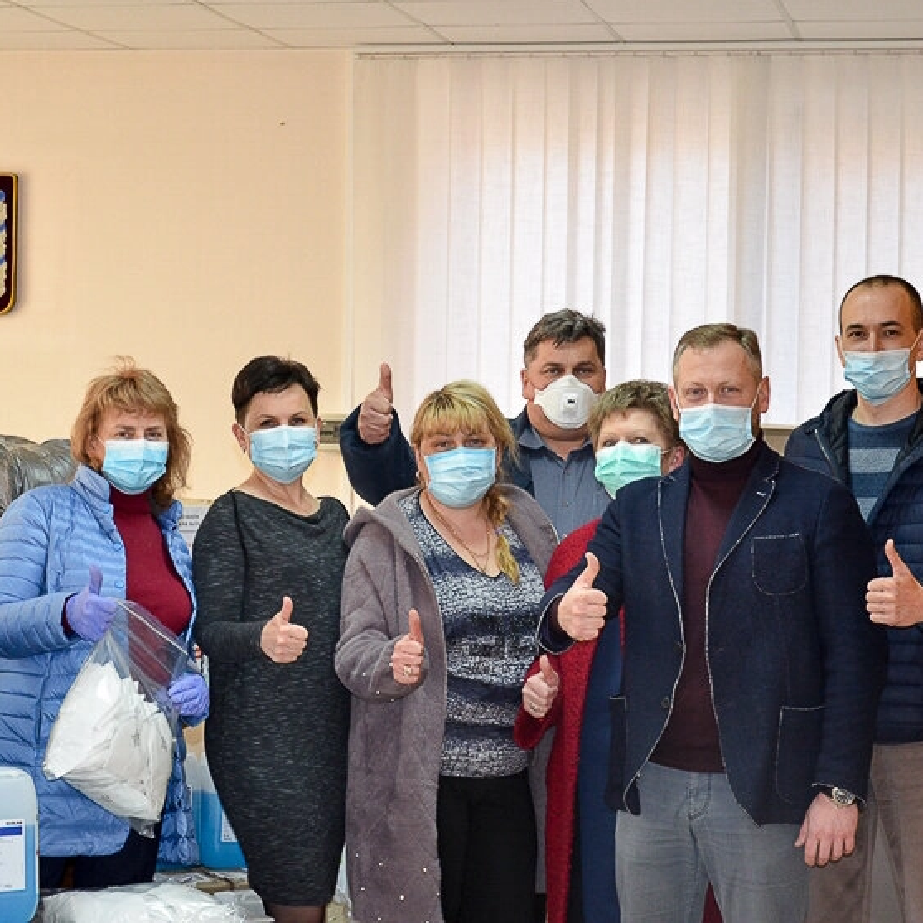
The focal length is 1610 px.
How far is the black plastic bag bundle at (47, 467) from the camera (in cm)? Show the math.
Edge pixels: (13, 467), (75, 467)
Physical size ≈ 15.8 cm
Size in the image = 75 − 13 = 62 px
Distance = focal length × physical size ÷ size in the image = 1610 × 15.8 ÷ 62 = 410.3 cm
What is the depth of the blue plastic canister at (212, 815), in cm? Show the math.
Edge pixels: (189, 753), (234, 871)
Physical size ≈ 24.5 cm
Size in the image = √((234 − 189)² + (871 − 753)²) = 126 px
Distance = focal length × physical size ÷ size in the image = 1610 × 24.5 ÷ 126 = 313.1 cm
